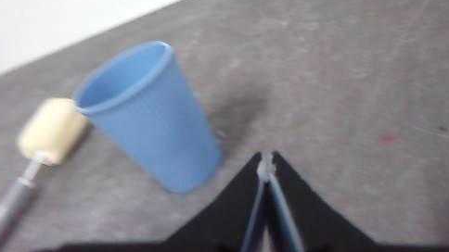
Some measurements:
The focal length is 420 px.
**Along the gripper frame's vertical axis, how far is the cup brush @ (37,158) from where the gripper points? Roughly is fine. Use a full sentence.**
The up/down offset of the cup brush @ (37,158) from the tool axis, in the end effector's frame, is 18 centimeters down.

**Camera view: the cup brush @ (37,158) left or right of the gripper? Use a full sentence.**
Measured against the claw, the cup brush @ (37,158) lies left.

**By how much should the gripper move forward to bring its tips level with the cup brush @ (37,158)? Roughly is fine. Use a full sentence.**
For the fingertips to be even with the cup brush @ (37,158), the arm must advance 30 centimeters.

